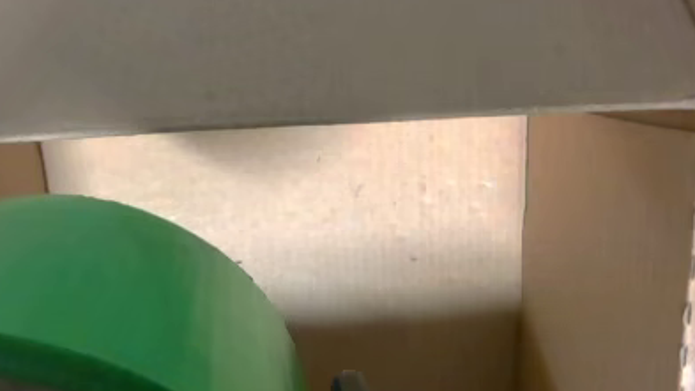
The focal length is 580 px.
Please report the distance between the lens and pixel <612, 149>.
Maybe 15cm.
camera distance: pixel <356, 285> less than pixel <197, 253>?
No
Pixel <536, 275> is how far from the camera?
It's about 21cm away.
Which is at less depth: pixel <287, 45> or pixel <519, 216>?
Pixel <287, 45> is the nearer one.
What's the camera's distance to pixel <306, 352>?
Maybe 23cm.
